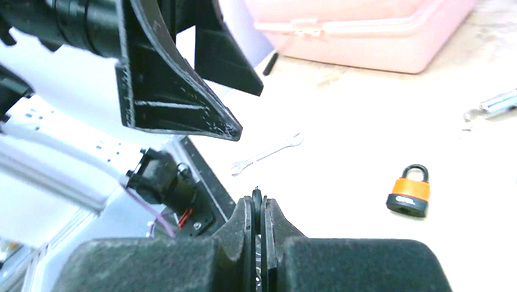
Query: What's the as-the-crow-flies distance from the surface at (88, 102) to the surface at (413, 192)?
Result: About 72.4 centimeters.
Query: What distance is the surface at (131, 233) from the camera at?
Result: Approximately 62.1 centimeters.
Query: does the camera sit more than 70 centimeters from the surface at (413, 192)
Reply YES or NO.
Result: NO
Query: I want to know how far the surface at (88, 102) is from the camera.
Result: 65.3 centimeters.
